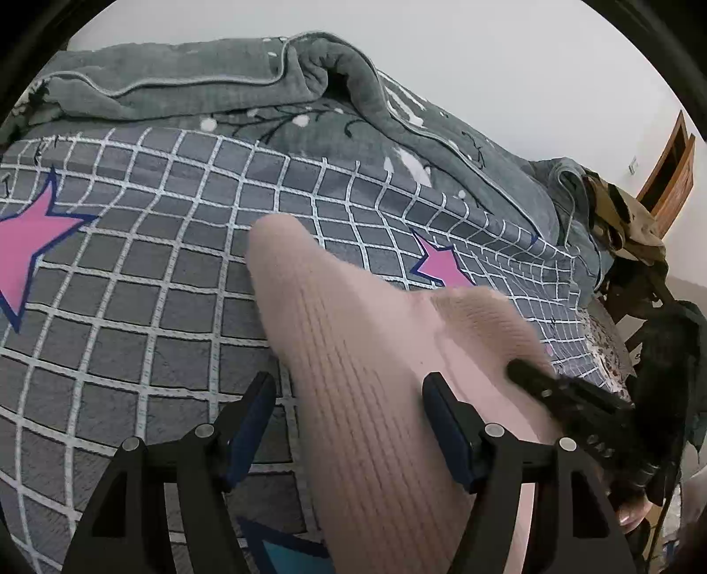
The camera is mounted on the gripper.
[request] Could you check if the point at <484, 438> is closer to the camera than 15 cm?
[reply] Yep.
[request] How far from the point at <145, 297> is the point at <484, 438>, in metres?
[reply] Approx. 0.196 m.
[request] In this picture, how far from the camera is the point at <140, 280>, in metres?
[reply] Approx. 0.147 m.
